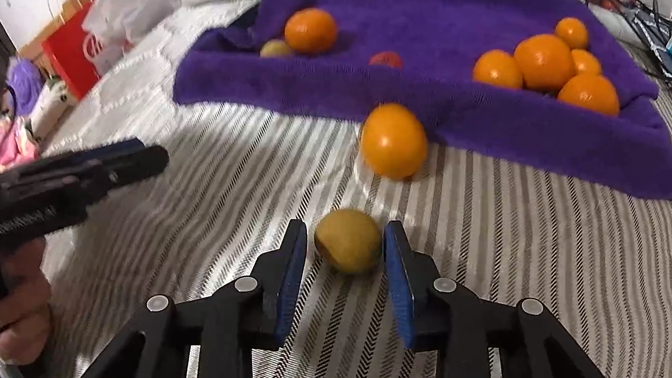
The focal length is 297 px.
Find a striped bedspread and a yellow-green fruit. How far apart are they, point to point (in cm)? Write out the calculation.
Striped bedspread: at (507, 235), depth: about 11.8 cm
Yellow-green fruit: at (349, 247), depth: about 10.8 cm
Offset in the image plane: about 7.4 cm
Depth offset = 11.8 - 10.8 = 1.0 cm
Straight-line distance = sqrt(offset in the image plane^2 + depth offset^2) = sqrt(7.4^2 + 1.0^2) = 7.5 cm
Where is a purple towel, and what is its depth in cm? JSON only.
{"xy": [426, 18], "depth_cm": 24.8}
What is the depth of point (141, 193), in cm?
16.4
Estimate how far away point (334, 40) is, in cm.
22.1
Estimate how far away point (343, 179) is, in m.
0.153
